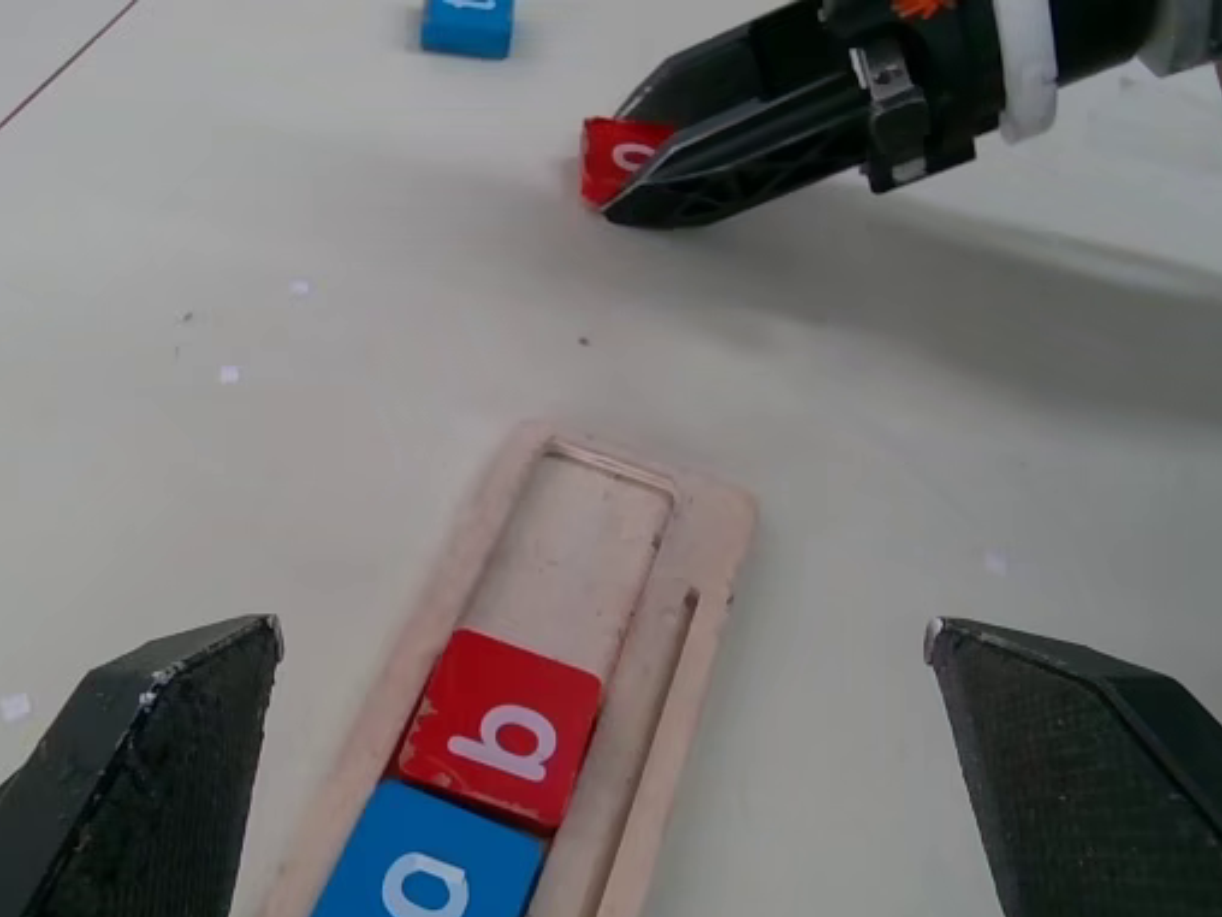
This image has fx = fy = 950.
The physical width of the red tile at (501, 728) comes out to 1.2 inches.
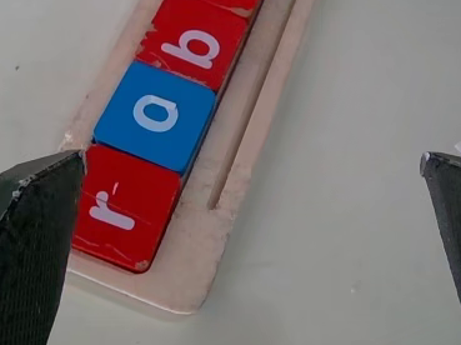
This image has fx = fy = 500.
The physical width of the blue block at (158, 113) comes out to 1.2 inches.
